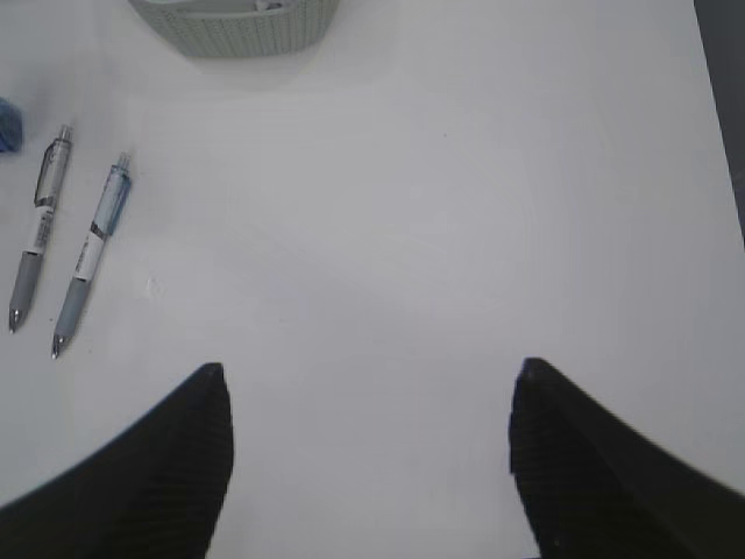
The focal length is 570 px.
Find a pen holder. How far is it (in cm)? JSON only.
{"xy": [203, 28], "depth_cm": 38.0}
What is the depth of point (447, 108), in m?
0.449
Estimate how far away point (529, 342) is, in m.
0.425
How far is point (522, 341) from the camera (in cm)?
42.5
